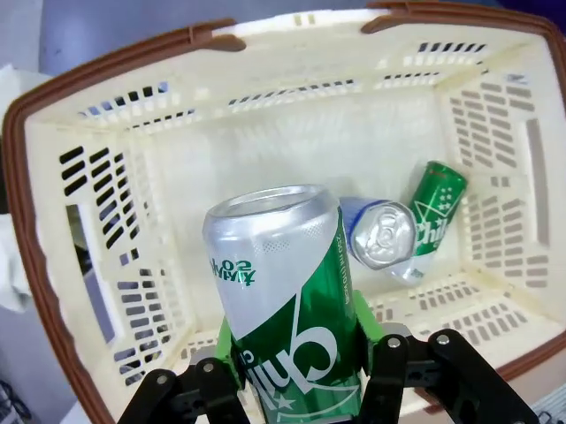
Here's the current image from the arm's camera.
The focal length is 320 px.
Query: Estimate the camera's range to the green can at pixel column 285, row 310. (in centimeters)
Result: About 10.0 centimeters from the camera.
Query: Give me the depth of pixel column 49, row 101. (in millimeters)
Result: It's 145 millimeters away.
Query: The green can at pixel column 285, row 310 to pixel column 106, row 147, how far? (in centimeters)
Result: Around 23.6 centimeters, point to point.
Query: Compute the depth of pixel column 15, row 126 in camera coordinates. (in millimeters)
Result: Approximately 140 millimeters.
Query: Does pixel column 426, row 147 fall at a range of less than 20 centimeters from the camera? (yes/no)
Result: no
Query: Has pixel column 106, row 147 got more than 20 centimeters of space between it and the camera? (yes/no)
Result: yes
